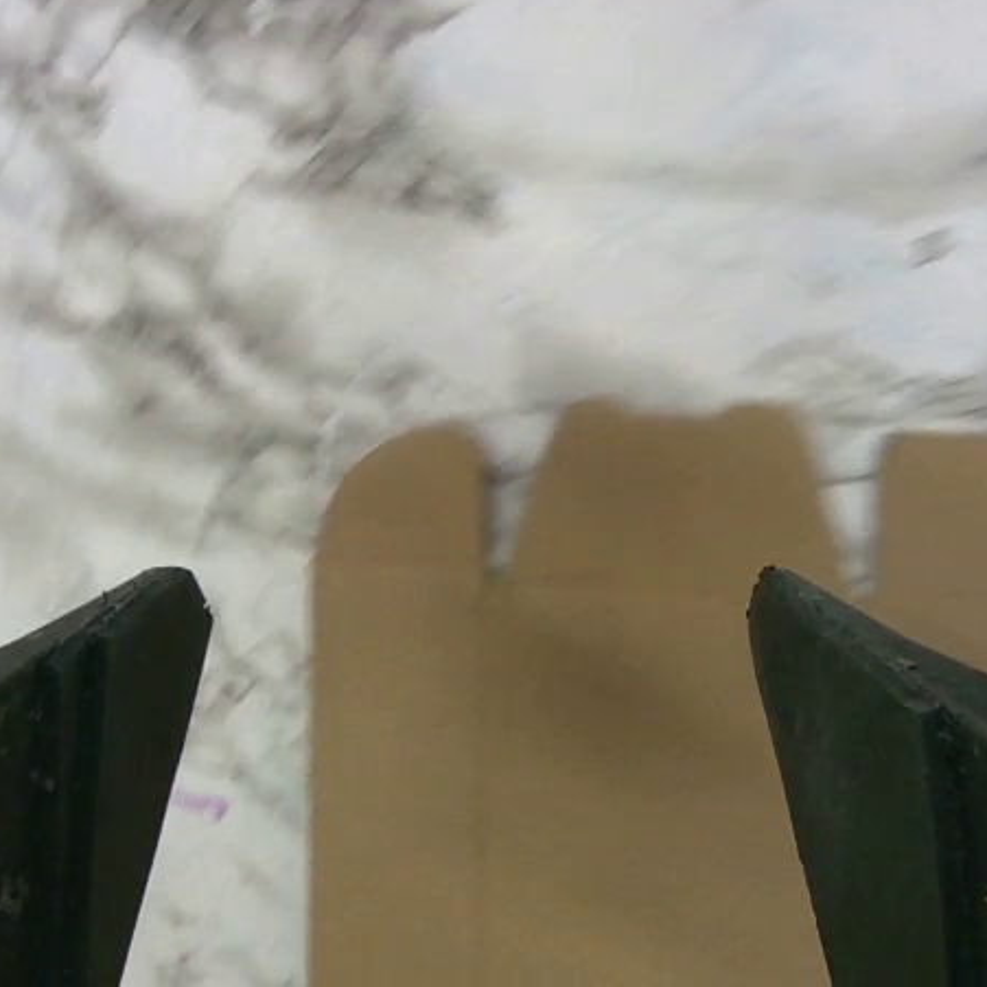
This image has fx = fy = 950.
Is the tool tip left of the cardboard at (556, 850)? Write 1 for yes and 0 for no.
Answer:
1
What's the z-distance of the cardboard at (556, 850) from the camera?
Answer:
Around 24.9cm.
